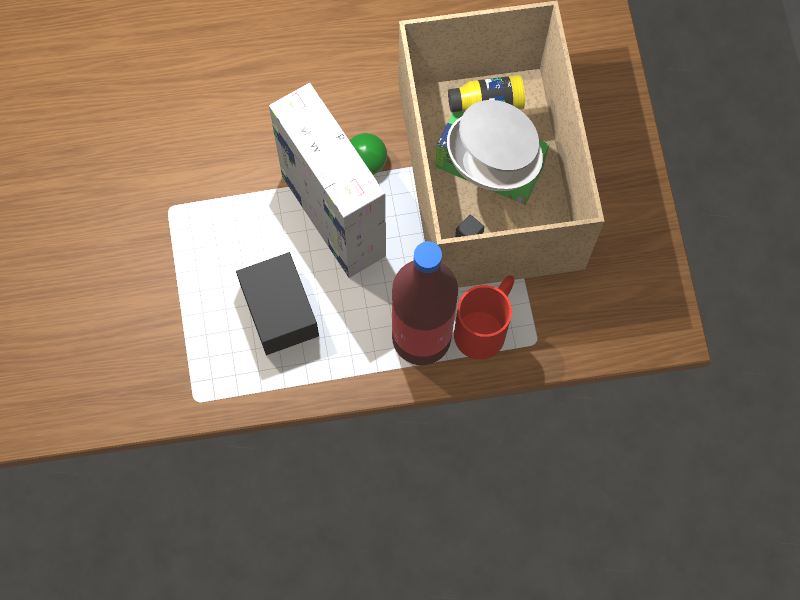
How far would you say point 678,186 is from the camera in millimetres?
2524

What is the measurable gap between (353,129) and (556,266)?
0.335 m

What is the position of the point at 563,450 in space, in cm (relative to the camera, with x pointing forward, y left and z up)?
(236.5, -28.4, -26.2)

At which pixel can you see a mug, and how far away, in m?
(483, 318), 1.743 m

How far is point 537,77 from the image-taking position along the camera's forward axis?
1854 mm

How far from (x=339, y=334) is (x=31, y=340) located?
1.288 feet

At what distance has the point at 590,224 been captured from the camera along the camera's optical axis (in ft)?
5.286

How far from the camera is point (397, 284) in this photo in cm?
154.9

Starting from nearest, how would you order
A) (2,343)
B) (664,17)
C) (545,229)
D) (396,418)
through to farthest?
(545,229), (2,343), (396,418), (664,17)

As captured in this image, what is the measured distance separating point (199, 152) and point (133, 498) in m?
0.768

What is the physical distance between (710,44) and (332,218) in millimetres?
1260

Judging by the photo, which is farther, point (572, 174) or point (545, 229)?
point (572, 174)

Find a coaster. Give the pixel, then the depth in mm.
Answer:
[499,135], 1697 mm

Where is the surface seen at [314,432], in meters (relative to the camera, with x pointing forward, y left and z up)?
(2.372, 0.149, -0.231)

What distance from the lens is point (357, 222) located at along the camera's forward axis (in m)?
1.603

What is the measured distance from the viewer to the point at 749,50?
102.95 inches

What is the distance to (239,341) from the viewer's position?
1735 mm

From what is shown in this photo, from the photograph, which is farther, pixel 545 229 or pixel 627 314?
pixel 627 314

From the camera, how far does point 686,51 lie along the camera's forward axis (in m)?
2.613
